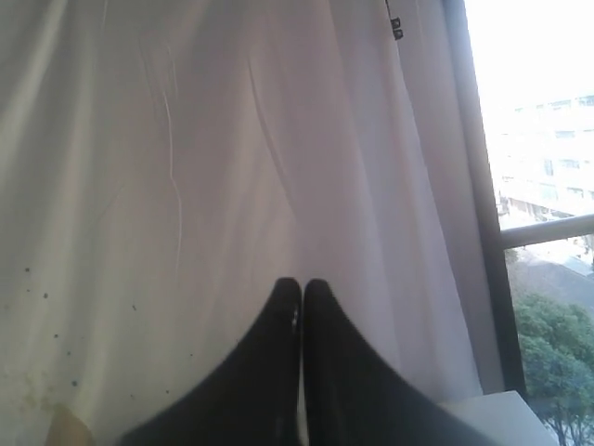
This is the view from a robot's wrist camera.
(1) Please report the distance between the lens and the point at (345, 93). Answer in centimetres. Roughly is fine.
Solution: 84
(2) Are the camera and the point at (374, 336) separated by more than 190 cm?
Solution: No.
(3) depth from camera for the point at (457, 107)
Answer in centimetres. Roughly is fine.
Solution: 109
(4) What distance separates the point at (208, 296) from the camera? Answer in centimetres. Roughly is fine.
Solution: 86
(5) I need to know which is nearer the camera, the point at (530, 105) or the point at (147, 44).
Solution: point at (147, 44)
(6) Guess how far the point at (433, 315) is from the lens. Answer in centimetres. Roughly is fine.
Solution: 87
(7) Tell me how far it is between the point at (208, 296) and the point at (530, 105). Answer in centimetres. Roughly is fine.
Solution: 91
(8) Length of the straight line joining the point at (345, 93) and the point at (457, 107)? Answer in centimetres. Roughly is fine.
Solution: 38
